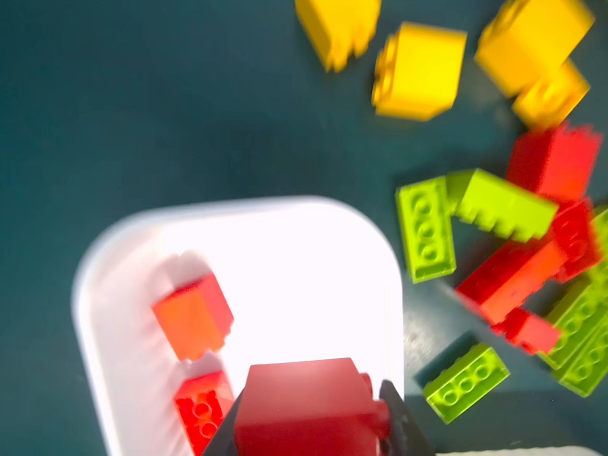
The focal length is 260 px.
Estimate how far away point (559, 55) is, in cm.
15.3
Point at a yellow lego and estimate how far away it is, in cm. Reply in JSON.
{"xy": [420, 58], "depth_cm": 14.6}
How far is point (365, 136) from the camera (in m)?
0.181
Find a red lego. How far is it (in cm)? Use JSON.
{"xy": [311, 411], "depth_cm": 7.5}
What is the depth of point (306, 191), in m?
0.186
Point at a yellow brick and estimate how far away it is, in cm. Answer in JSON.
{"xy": [543, 20], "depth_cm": 14.8}
